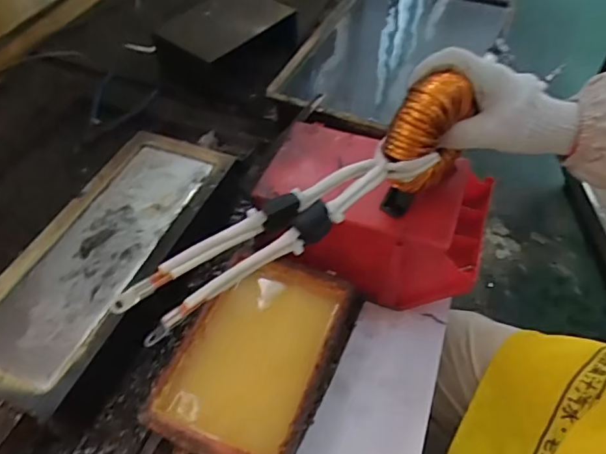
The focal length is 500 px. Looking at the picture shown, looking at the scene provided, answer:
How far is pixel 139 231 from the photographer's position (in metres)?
0.529

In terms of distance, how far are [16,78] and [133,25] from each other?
259mm

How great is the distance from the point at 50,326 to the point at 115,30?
2.598 feet

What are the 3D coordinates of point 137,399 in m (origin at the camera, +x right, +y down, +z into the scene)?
(-0.163, 0.170, 0.488)

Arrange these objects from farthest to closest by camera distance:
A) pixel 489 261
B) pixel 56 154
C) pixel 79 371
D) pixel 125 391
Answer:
pixel 489 261 → pixel 56 154 → pixel 125 391 → pixel 79 371

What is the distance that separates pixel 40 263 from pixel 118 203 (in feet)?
0.335

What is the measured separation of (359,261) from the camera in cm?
51.5

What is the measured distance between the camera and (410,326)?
54.6 cm

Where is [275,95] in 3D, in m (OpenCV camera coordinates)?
(-0.040, -0.190, 0.725)

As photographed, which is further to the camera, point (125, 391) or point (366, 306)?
point (366, 306)

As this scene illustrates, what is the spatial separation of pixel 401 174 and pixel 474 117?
0.077 meters

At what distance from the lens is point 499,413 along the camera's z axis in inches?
21.11

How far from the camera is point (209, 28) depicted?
2.851ft

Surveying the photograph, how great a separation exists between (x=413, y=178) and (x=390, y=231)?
0.213ft

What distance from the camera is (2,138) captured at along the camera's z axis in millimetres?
793

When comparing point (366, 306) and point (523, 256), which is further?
point (523, 256)

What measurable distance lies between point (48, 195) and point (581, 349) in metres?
0.674

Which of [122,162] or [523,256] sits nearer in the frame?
[122,162]

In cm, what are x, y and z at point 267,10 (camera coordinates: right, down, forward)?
(-6.7, -40.6, 93.6)

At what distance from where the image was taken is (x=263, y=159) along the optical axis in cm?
69.1

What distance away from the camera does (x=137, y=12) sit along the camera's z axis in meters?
1.048

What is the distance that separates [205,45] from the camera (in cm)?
88.6

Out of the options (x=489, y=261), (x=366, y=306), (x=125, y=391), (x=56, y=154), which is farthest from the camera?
(x=489, y=261)
